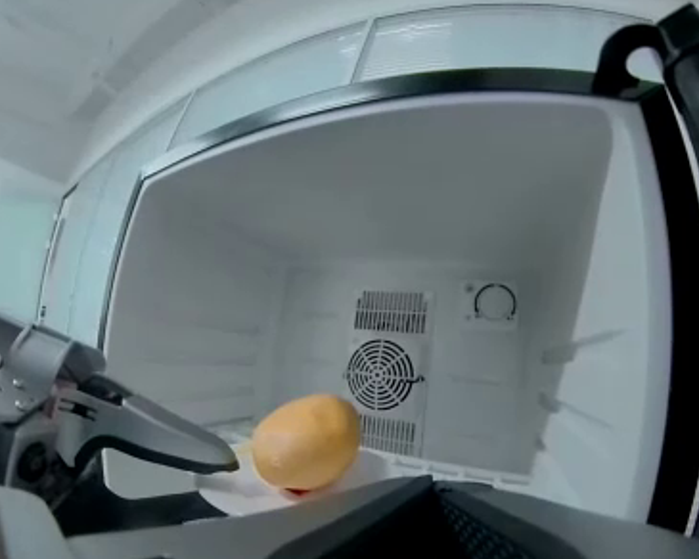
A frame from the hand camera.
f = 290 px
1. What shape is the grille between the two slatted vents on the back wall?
It is round.
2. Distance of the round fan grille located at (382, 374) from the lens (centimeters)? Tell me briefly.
Around 30.6 cm.
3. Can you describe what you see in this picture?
A gripper is next to a yellow-orange, fruit-like object on a white dish, in front of a white compartment with vents on its back wall.
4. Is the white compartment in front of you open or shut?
It is open.
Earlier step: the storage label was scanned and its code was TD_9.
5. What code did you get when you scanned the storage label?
The code was TD_9.
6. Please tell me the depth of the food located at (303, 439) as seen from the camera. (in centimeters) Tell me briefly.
I'd say 16.0 cm.
